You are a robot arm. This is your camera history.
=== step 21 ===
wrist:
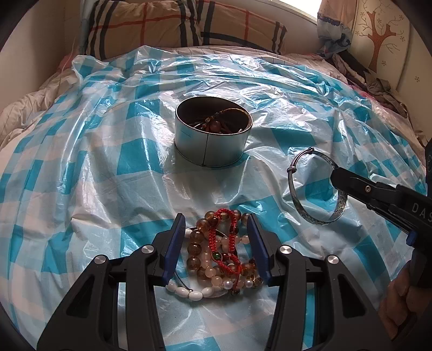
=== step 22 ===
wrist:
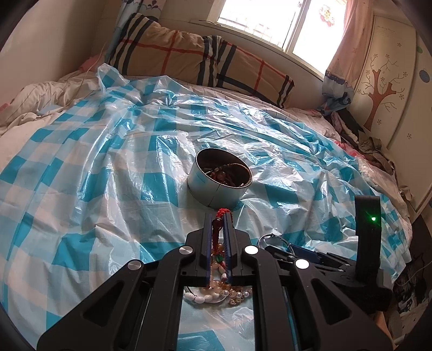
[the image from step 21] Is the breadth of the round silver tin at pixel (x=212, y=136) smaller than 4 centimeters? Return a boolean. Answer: False
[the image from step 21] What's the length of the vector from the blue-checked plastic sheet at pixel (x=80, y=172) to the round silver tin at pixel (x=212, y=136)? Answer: About 16.4 centimeters.
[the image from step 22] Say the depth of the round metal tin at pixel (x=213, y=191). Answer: Approximately 23.5 centimeters.
